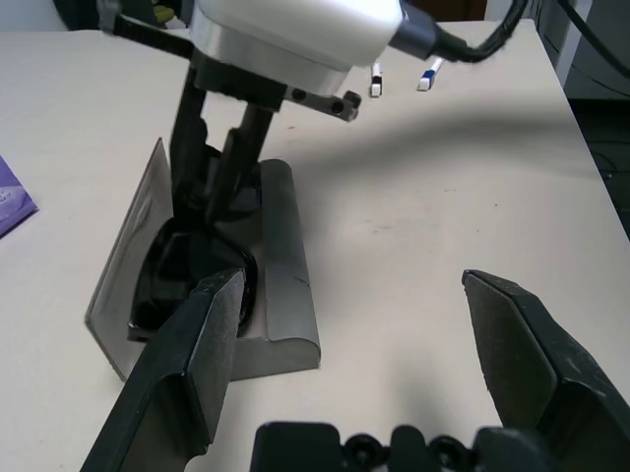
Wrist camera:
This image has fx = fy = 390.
### Range to the spot at (261,319)? Measure in mm.
172 mm

### What's the z-distance of the spot at (198,156) from the camera? Measure in mm.
183 mm

### Work out how far the spot at (174,446) is from the camera's viewpoint. Measure in mm.
76 mm

### What's the length of the vector from the spot at (280,154) to the spot at (99,265)? Measure in mm.
164 mm

